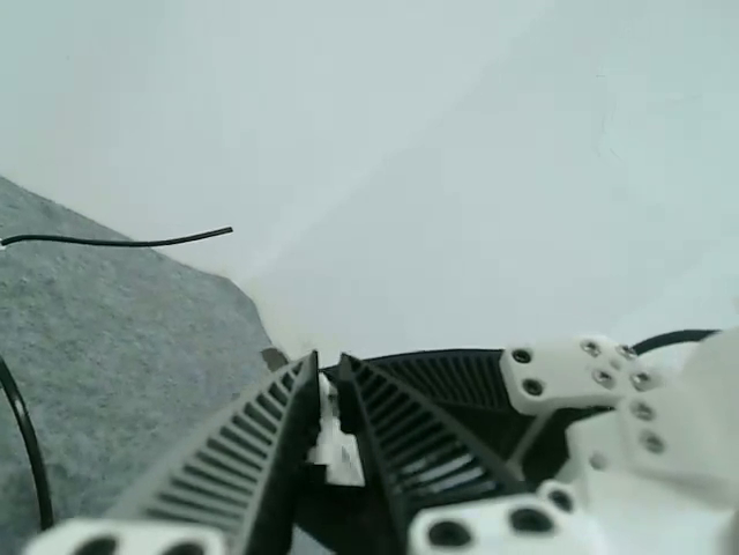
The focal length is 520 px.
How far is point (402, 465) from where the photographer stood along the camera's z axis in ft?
0.281

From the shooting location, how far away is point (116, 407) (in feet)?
0.899

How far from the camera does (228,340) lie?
0.414 metres

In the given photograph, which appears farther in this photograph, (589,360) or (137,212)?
(137,212)

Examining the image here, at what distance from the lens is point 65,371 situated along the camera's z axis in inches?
10.02

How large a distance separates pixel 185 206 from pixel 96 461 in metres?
0.257

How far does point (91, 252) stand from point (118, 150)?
0.120 m

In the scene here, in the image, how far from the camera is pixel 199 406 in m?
0.339

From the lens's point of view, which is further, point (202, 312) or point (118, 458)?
point (202, 312)

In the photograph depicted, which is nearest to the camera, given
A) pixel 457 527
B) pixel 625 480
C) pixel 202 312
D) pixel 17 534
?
pixel 457 527

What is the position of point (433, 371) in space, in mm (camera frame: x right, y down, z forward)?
(20, 28, 146)

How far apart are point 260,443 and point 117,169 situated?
1.153ft

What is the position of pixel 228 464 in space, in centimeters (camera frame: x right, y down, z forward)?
(-2.1, 3.1, 8.4)

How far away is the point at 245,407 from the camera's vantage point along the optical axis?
0.102 m

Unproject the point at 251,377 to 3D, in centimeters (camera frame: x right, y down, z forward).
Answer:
(-8.8, 8.4, 41.9)

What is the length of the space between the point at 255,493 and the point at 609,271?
21.29 inches

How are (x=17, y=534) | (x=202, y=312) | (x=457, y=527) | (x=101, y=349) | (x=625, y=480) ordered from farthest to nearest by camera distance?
(x=202, y=312), (x=101, y=349), (x=17, y=534), (x=625, y=480), (x=457, y=527)

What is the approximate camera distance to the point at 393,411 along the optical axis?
0.100m

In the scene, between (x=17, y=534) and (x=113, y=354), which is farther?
(x=113, y=354)

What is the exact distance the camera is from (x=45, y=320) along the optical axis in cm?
25.7

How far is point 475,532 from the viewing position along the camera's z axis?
0.070m

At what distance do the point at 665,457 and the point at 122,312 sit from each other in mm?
289
